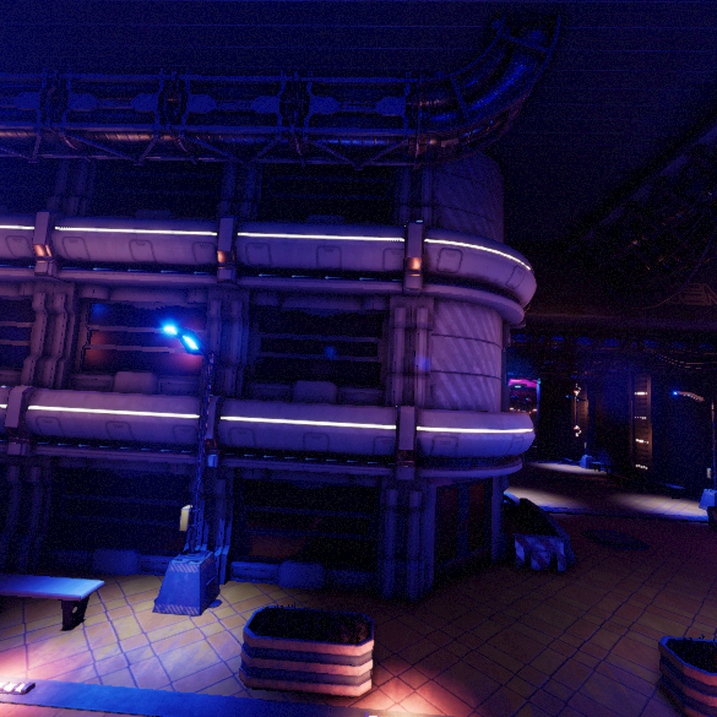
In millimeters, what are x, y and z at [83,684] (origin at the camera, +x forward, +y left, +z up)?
(6546, 4451, -5303)

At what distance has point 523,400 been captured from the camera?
53.9m

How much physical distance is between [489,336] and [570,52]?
268 inches

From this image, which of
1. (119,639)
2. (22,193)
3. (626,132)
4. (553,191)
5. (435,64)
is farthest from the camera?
(553,191)

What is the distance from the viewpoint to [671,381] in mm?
25123

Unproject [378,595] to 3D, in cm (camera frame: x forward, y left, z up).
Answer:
(977, -51, -589)

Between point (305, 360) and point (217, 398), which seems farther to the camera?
point (305, 360)

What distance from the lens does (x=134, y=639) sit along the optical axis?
779 centimetres

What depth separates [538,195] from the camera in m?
14.3

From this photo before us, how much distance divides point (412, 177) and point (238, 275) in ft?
18.3

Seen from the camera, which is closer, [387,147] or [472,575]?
[387,147]

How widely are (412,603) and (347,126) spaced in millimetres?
10876

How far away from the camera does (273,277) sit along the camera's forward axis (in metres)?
10.4

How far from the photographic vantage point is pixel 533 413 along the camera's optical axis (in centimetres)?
6601

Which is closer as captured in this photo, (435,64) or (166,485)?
(435,64)

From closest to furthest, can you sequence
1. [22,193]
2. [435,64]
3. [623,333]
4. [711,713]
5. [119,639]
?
[711,713]
[119,639]
[435,64]
[22,193]
[623,333]

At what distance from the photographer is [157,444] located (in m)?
10.2

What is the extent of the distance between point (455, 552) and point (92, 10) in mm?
15525

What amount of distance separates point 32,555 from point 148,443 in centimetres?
430

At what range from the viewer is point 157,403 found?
9964mm

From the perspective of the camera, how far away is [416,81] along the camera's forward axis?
7693 mm

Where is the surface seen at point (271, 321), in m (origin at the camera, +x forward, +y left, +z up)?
(11.23, 2.45, 1.04)

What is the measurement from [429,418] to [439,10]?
8612mm
